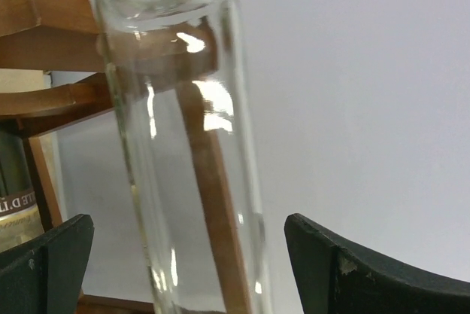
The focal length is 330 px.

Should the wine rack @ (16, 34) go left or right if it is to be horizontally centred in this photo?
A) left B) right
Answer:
B
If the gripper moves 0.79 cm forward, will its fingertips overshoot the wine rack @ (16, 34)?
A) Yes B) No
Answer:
B
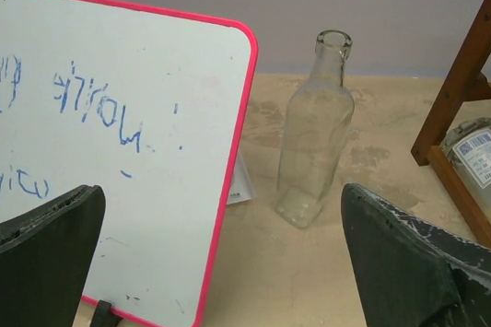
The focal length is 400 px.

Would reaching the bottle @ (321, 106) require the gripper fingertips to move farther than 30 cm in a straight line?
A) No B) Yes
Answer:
A
